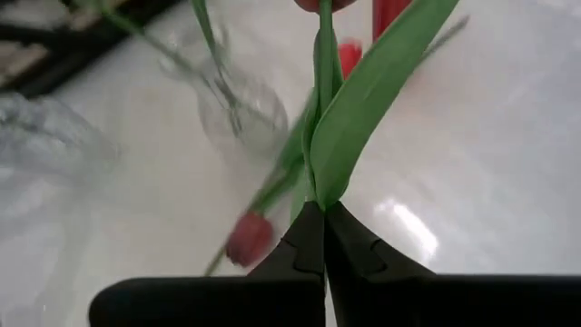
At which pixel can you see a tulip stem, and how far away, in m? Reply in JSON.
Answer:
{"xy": [320, 136], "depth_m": 0.106}

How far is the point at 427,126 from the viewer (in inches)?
10.77

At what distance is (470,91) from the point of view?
276mm

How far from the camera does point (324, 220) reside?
88 millimetres

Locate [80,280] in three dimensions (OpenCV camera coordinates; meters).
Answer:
(-0.229, 0.122, 0.309)

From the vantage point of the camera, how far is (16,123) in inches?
10.92

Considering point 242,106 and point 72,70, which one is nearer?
point 242,106

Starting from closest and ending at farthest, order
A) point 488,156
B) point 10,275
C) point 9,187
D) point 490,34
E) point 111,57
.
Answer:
1. point 488,156
2. point 490,34
3. point 10,275
4. point 9,187
5. point 111,57

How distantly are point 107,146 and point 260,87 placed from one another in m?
0.199

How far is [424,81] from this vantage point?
0.963ft

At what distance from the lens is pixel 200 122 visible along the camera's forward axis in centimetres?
35.3

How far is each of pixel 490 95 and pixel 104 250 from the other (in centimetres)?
42.0

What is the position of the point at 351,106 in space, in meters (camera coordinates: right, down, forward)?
(0.019, -0.020, 0.101)

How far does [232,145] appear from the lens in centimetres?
32.5

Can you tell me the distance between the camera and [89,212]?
0.343 metres

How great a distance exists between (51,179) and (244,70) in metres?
0.294

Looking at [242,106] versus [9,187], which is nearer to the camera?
[242,106]

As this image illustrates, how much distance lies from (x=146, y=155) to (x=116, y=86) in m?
0.148
